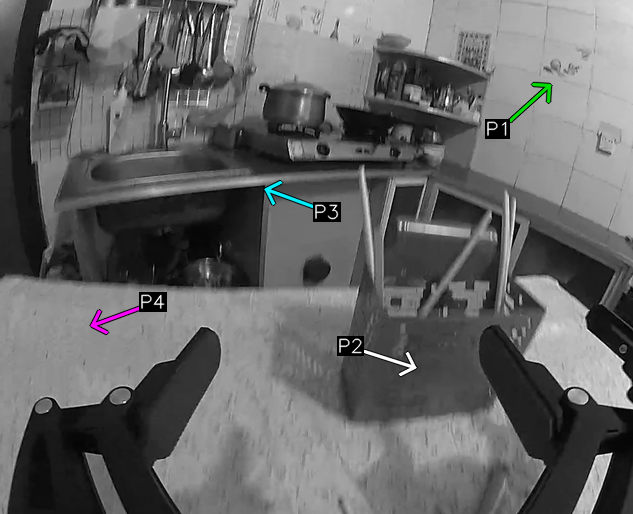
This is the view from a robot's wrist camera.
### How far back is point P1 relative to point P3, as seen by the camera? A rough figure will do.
30 cm.

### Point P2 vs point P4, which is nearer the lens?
Point P2.

